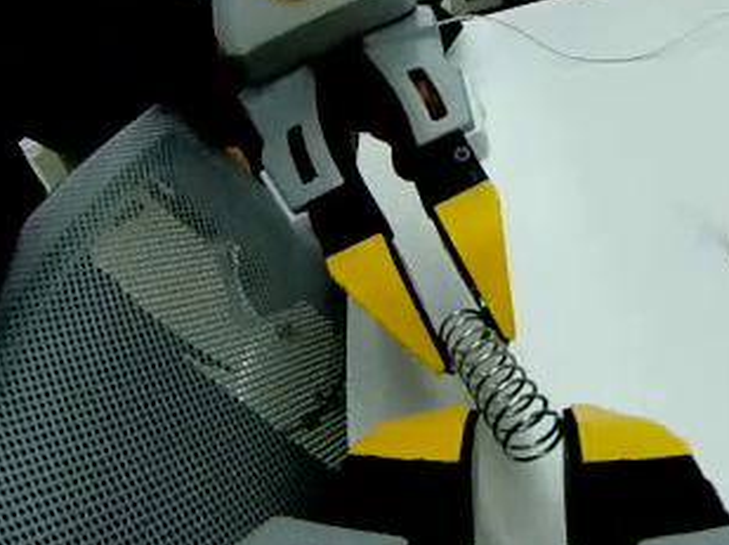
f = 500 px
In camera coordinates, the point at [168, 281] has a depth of 26.5 cm.
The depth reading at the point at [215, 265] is 29.3 cm.
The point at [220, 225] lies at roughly 30.2 cm from the camera.
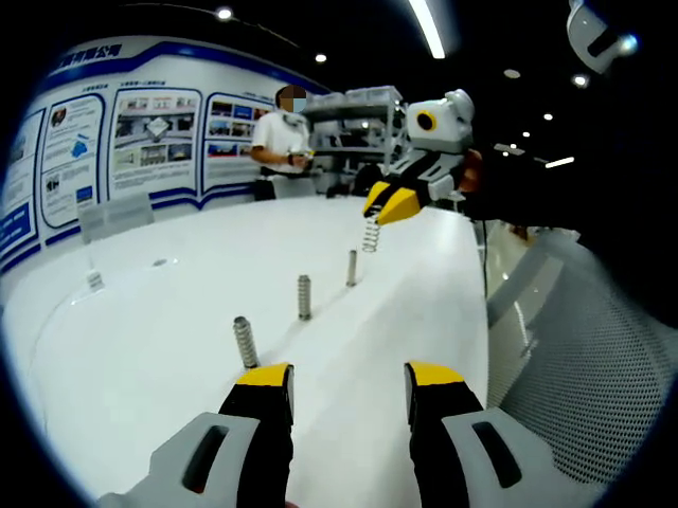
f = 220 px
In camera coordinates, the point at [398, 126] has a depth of 274.7 cm.
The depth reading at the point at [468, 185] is 28.1 cm.
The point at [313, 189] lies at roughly 168.4 cm from the camera.
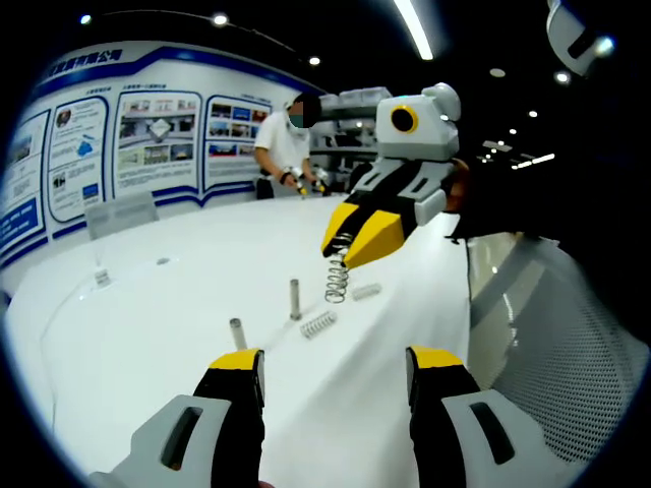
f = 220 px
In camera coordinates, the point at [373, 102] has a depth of 200.7 cm.
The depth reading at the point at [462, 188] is 20.8 cm.
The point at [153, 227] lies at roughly 67.8 cm from the camera.
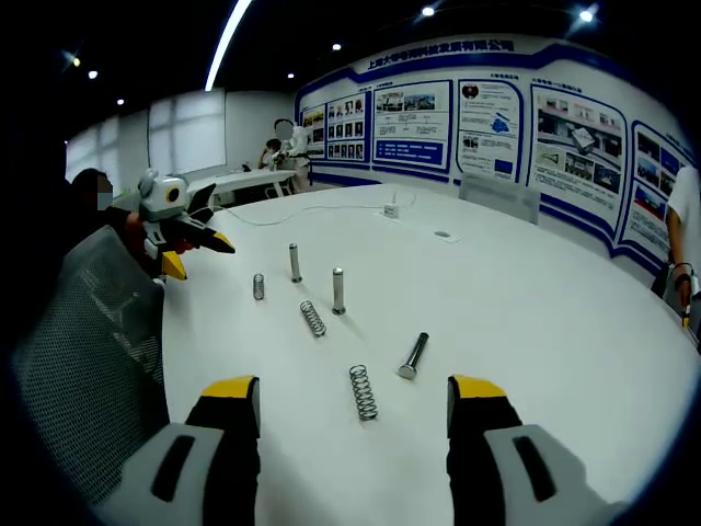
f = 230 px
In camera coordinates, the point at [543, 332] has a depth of 23.3 cm.
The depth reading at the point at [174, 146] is 287.7 cm.
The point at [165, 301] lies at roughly 27.6 cm from the camera.
